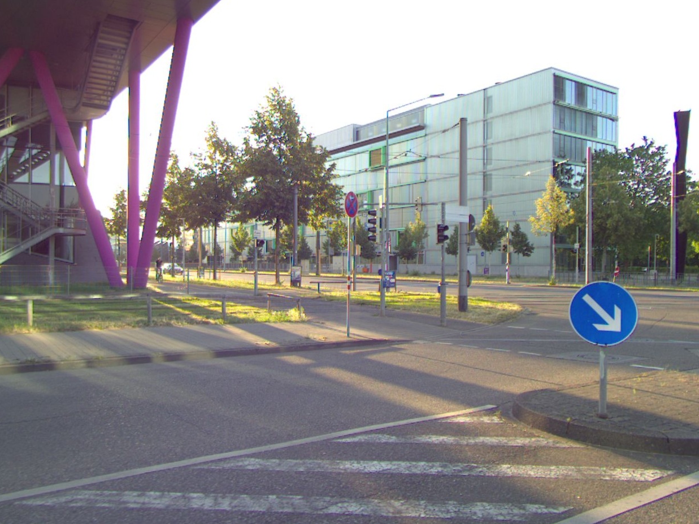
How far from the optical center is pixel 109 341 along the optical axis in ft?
33.1

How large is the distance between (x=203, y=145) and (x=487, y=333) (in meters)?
38.8

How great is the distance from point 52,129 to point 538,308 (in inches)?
970

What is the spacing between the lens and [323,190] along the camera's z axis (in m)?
38.2

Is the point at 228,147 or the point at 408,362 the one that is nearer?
the point at 408,362

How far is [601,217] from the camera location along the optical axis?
203ft

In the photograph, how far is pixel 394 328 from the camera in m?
14.9

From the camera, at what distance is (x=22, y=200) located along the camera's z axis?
31420 millimetres

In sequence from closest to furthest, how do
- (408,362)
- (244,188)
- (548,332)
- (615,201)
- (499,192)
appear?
(408,362) → (548,332) → (244,188) → (615,201) → (499,192)

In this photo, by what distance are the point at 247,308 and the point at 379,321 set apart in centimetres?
467

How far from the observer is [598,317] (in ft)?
18.5

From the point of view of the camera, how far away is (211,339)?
1084 centimetres

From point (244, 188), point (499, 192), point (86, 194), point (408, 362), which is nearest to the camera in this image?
point (408, 362)

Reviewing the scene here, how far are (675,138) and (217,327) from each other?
68.1 m

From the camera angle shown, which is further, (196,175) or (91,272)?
(196,175)

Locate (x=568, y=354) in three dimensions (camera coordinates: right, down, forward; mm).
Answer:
(3846, 1591, 10524)

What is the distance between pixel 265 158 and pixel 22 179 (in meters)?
15.0

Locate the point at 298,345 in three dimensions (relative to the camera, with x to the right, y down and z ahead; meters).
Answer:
(-1.07, 1.64, 11.27)

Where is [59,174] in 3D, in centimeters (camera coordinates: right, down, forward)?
(-1791, -521, 3239)

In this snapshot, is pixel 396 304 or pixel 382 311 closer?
pixel 382 311

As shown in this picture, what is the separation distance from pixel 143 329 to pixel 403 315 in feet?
28.1

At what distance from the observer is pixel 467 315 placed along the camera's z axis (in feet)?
59.2

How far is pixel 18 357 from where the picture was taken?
8275mm
